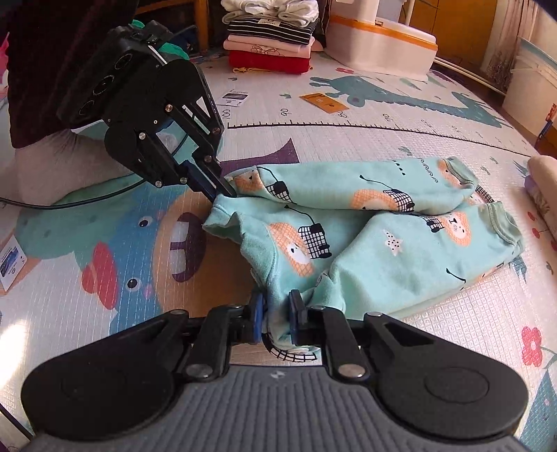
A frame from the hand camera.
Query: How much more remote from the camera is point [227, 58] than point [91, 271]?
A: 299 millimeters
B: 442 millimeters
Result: B
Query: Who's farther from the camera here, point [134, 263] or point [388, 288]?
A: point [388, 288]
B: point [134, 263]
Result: B
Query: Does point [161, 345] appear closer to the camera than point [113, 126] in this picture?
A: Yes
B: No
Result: A
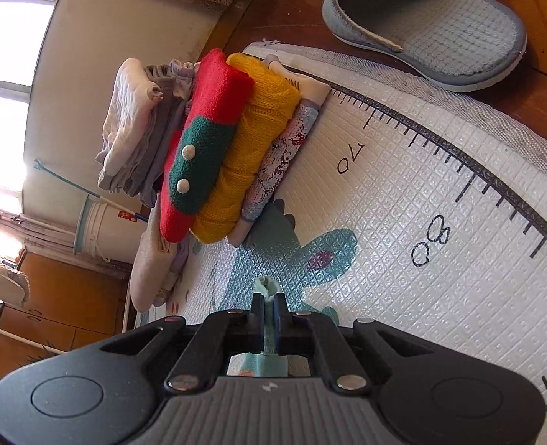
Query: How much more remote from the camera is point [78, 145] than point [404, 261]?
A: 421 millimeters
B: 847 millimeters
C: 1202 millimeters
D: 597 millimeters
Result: C
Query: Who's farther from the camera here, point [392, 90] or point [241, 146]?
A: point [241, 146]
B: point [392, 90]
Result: A
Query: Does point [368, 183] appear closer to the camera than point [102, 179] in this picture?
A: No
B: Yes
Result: B
